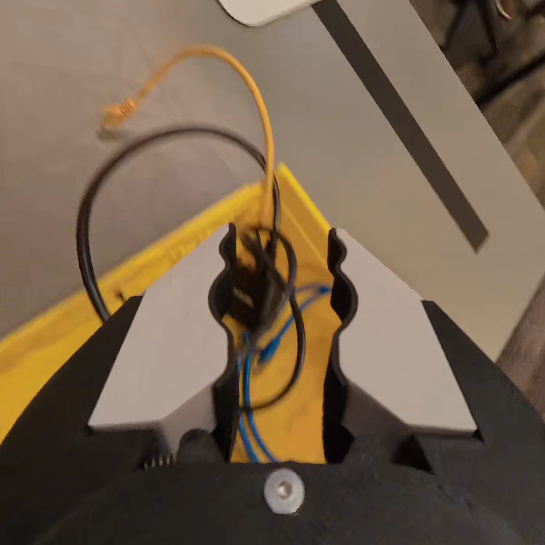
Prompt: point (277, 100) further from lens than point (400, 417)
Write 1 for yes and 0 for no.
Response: 1

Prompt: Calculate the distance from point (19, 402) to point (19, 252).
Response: 11.2 centimeters

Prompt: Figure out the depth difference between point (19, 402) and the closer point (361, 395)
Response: 18.3 centimeters

